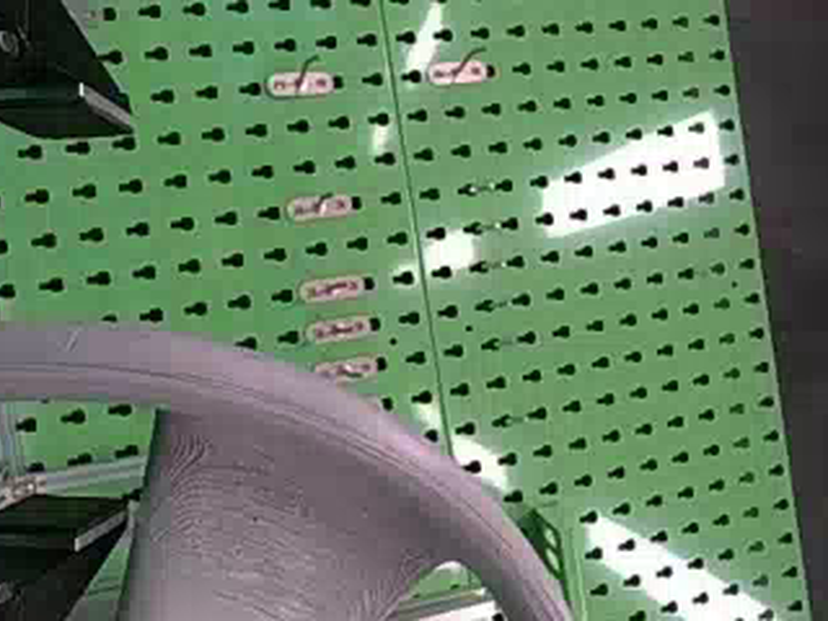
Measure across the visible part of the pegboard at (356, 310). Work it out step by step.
Actual size ≈ 98.1 cm
Endpoints: (1, 310), (764, 310)
Apparent size = 764 - 1 = 763 px
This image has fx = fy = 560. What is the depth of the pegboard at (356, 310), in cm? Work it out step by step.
Depth = focal length · actual size / apparent size = 560 · 98.1 / 763 = 72.0 cm
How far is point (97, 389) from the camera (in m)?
0.116
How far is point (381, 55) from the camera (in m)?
0.692
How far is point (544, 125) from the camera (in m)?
0.732
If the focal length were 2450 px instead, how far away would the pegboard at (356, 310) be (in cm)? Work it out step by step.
Depth = focal length · actual size / apparent size = 2450 · 98.1 / 763 = 315.0 cm
